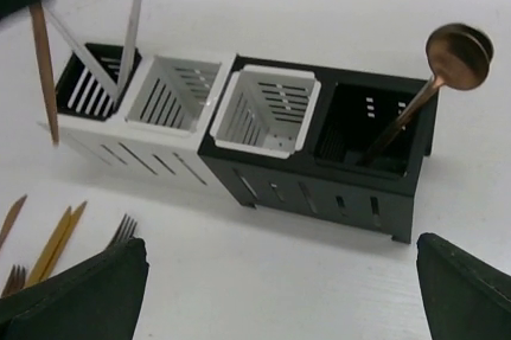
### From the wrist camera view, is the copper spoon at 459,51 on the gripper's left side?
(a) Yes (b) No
b

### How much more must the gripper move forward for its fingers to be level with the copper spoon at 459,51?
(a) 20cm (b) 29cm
a

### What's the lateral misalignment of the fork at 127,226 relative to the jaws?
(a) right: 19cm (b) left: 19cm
b

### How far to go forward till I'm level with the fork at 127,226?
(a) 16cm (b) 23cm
b

